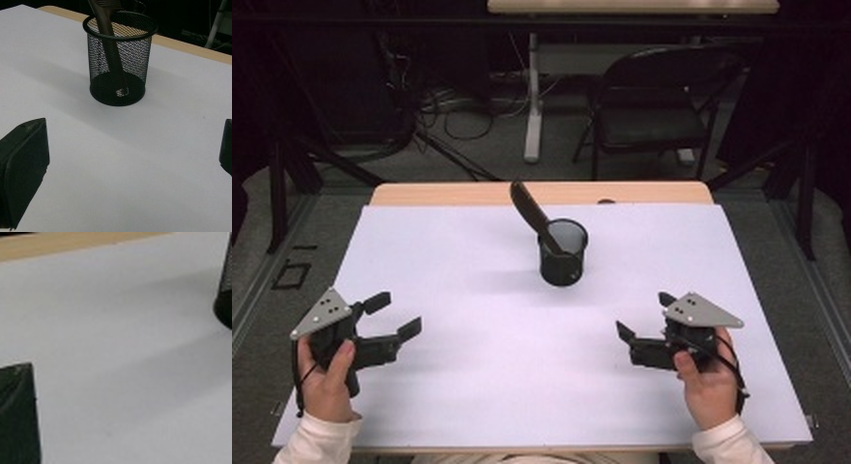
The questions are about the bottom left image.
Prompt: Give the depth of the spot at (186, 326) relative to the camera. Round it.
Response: 37 centimetres, roughly.

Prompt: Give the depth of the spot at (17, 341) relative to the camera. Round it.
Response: 34 centimetres, roughly.

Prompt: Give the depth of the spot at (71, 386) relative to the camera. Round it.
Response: 30 centimetres, roughly.

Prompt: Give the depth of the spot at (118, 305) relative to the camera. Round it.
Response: 39 centimetres, roughly.

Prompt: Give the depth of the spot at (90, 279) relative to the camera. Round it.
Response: 42 centimetres, roughly.

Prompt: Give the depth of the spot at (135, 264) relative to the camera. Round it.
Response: 46 centimetres, roughly.

